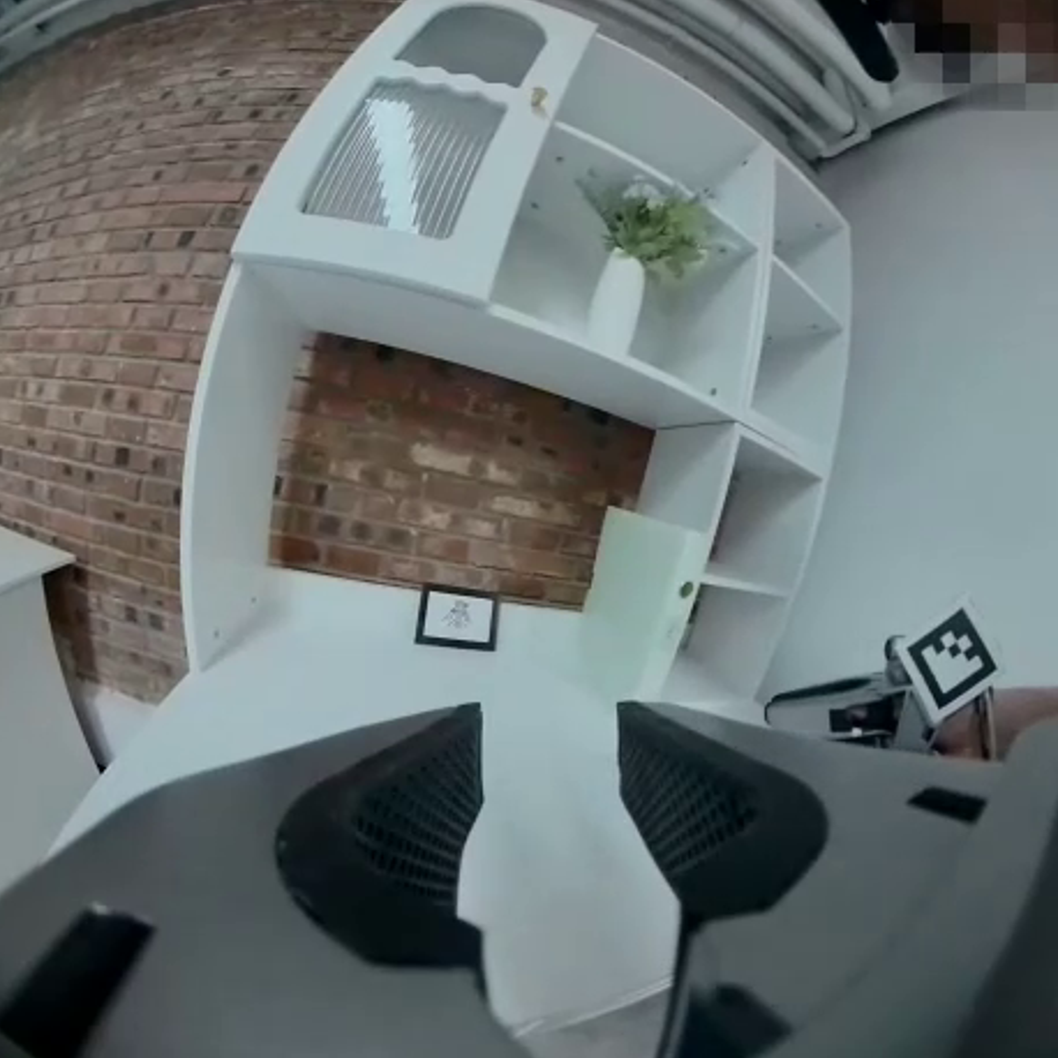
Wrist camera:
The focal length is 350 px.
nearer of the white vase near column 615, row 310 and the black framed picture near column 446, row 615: white vase
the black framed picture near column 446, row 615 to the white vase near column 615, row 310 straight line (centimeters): 60
